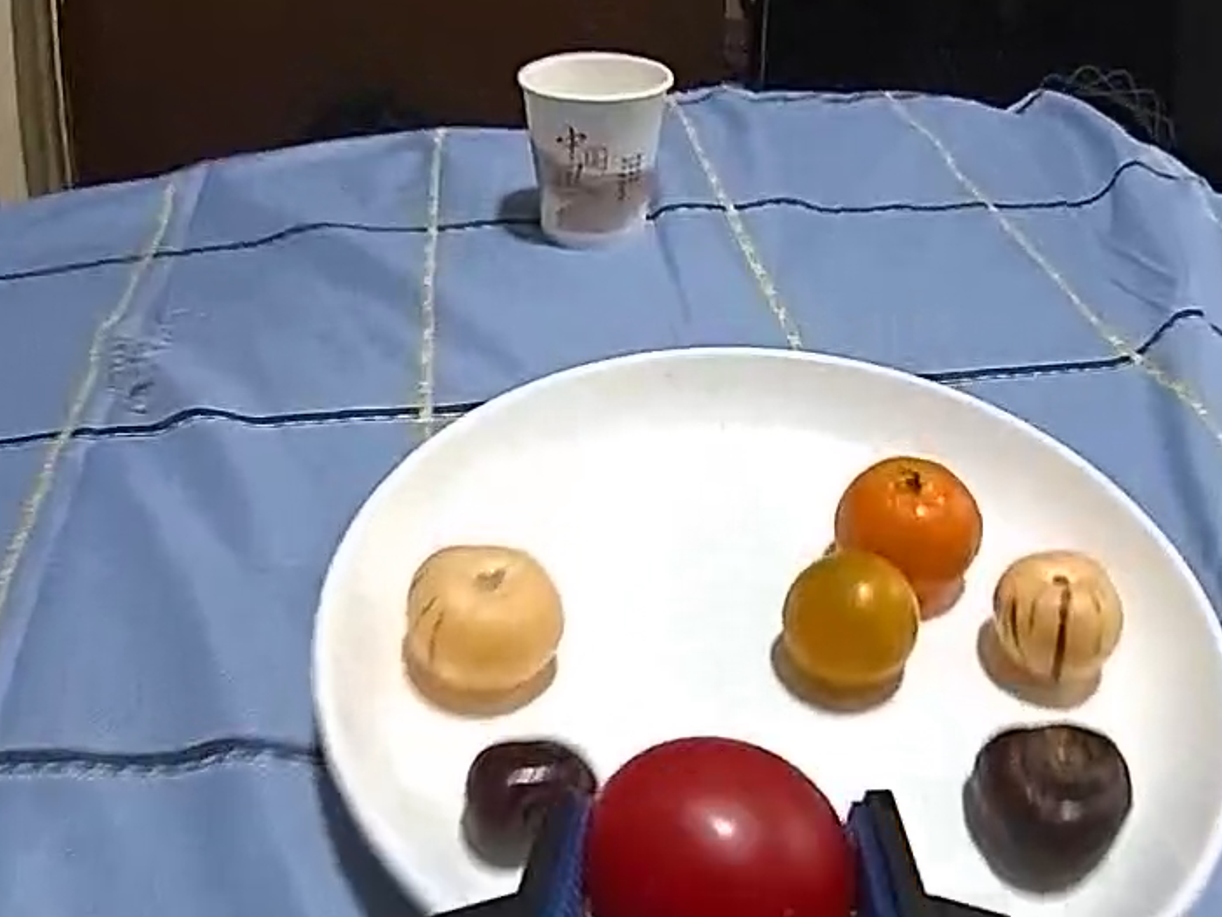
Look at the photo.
Q1. 0.14 m wide hole, the white paper cup pass or not
A1. Yes.

Q2. Please tell me whether the white paper cup or the red tomato is farther from the camera.
A2. The white paper cup is further.

Q3. Tell me how far into the scene the white plate sits, measured from the camera. Measure in metres.
A3. 0.365 m.

